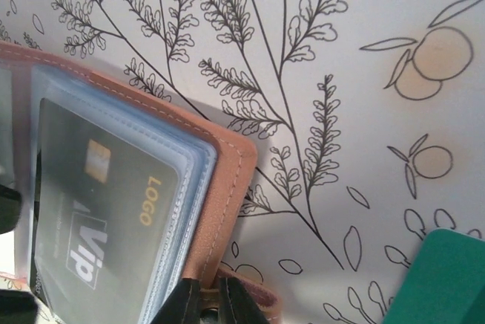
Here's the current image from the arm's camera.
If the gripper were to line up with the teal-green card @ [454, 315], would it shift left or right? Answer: Right.
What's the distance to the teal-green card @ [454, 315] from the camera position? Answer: Roughly 7.0 centimetres.
